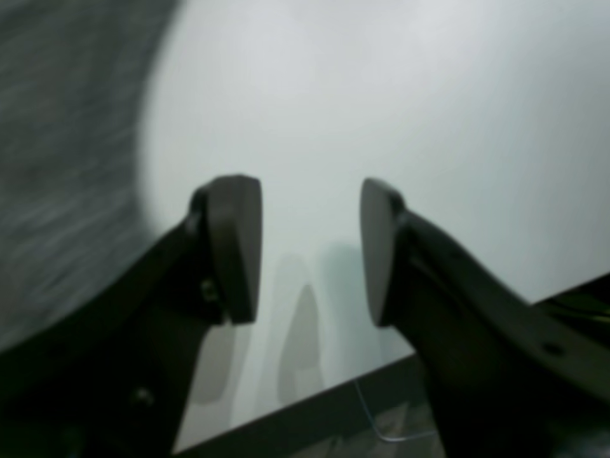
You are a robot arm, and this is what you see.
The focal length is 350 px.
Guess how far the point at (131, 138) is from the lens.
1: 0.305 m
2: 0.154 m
2
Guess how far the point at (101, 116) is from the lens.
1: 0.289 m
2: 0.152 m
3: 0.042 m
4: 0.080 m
2
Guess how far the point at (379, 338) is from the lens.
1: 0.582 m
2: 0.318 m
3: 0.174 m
3
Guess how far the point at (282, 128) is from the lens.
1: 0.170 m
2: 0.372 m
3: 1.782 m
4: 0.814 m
1
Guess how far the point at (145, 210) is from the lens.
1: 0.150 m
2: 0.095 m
1
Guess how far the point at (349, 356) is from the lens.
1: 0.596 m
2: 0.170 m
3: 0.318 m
2
